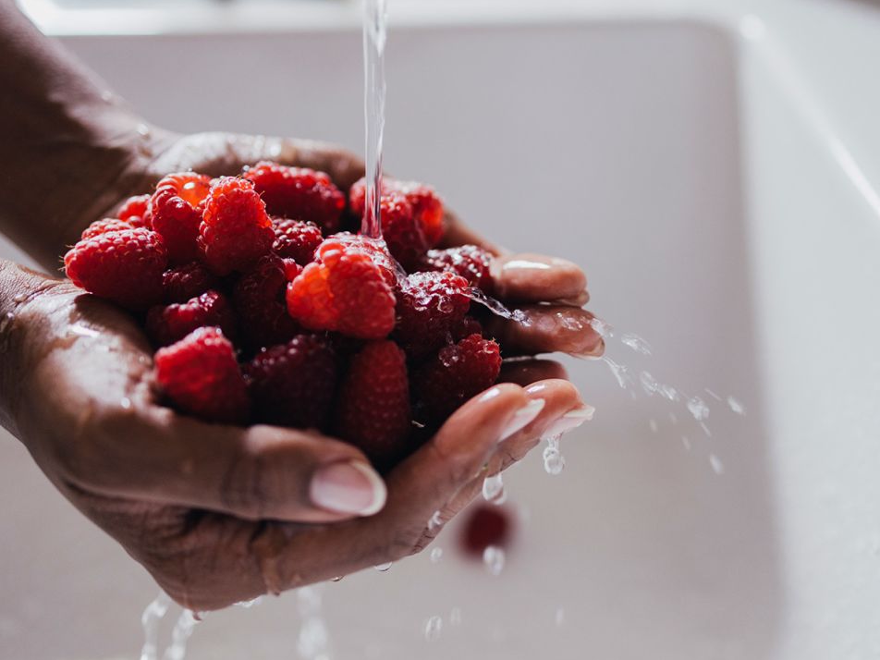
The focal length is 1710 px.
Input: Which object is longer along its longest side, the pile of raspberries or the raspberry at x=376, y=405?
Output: the pile of raspberries
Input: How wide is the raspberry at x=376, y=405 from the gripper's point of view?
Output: roughly 1.6 cm
